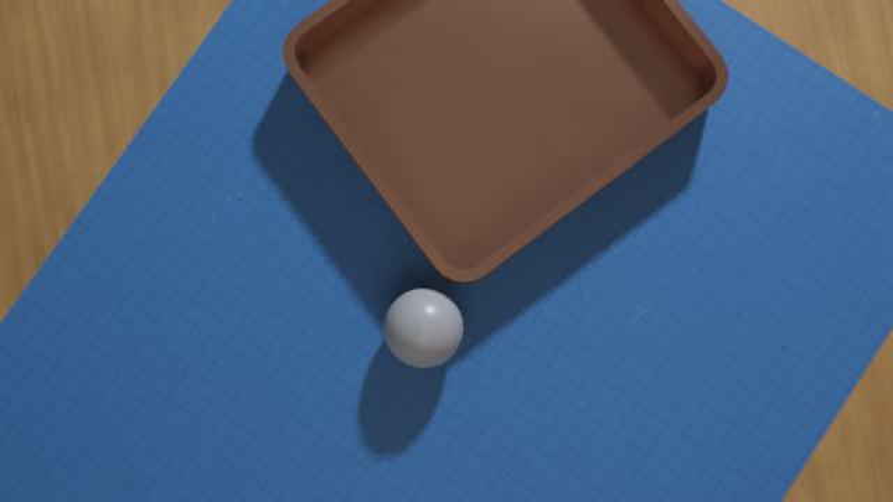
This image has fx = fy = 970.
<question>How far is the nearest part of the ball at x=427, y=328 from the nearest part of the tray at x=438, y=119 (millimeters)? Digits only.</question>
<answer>8</answer>
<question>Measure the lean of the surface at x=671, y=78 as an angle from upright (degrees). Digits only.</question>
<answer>90</answer>
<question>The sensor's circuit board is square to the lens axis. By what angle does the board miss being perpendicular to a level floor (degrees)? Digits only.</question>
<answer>85</answer>
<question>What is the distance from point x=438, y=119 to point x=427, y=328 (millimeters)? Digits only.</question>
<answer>124</answer>
